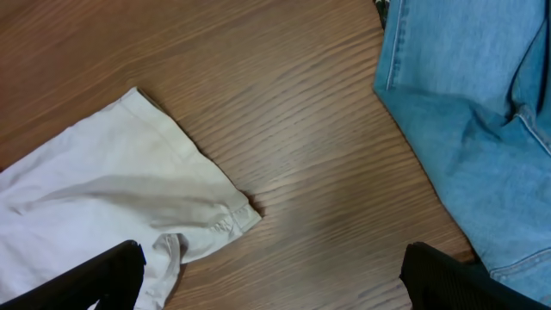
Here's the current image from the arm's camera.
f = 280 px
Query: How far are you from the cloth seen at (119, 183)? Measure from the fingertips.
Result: Around 35.4 centimetres, I'd say.
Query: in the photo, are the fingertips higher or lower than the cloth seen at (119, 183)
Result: The fingertips are lower in the photo.
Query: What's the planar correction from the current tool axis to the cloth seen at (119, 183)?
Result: Move 21.2 centimetres to the left and 12.4 centimetres down.
